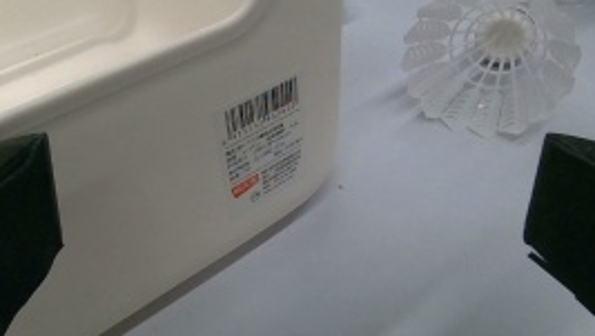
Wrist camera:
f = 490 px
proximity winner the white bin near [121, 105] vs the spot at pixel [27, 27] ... white bin near [121, 105]
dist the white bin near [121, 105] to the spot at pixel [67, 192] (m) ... 0.023
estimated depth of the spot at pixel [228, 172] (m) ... 0.138
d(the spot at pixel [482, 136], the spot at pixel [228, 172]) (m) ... 0.121
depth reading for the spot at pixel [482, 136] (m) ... 0.209
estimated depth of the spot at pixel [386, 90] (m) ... 0.241
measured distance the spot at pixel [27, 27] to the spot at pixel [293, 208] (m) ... 0.232
